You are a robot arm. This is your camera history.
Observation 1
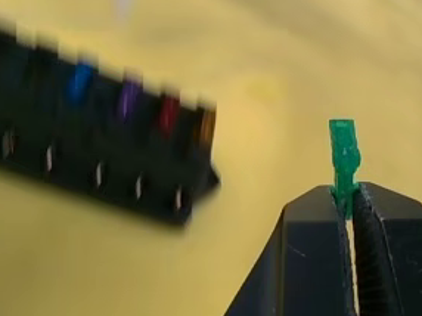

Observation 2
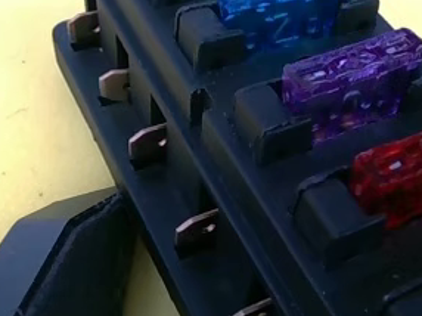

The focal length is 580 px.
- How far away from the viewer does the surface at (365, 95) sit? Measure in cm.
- The surface at (365, 95) has a depth from the camera of 8.0 centimeters.
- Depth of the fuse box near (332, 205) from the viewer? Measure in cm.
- The camera sees the fuse box near (332, 205) at a depth of 6.9 centimeters.
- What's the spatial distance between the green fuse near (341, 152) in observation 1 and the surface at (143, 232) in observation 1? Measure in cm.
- Taking depth into account, the green fuse near (341, 152) in observation 1 and the surface at (143, 232) in observation 1 are 14.0 centimeters apart.
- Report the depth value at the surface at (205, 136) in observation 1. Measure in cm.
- Measured from the camera, the surface at (205, 136) in observation 1 is 22.7 centimeters away.
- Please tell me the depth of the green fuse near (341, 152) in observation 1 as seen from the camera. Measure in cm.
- The camera sees the green fuse near (341, 152) in observation 1 at a depth of 10.4 centimeters.
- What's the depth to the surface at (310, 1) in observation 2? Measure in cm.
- From where the picture was taken, the surface at (310, 1) in observation 2 is about 9.3 centimeters away.
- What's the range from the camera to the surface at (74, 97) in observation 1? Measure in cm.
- The distance between the lens and the surface at (74, 97) in observation 1 is 21.4 centimeters.
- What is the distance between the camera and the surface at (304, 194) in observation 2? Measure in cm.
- The distance from the camera to the surface at (304, 194) in observation 2 is 7.0 centimeters.
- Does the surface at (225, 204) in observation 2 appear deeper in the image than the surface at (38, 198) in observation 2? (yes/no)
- no
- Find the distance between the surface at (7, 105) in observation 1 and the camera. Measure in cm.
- The estimated depth of the surface at (7, 105) in observation 1 from the camera is 20.8 centimeters.
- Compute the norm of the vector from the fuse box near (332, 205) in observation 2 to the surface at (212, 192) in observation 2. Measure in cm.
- The distance from the fuse box near (332, 205) in observation 2 to the surface at (212, 192) in observation 2 is 2.0 centimeters.
